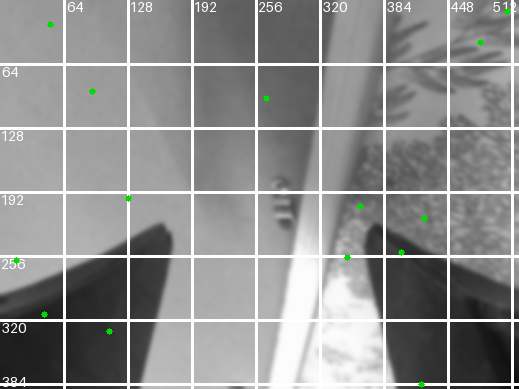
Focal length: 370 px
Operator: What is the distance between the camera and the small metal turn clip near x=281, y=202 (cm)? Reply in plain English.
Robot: 16.0 centimeters or so.
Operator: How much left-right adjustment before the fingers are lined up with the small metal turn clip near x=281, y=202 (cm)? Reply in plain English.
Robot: 0.6 centimeters to the right, more or less.
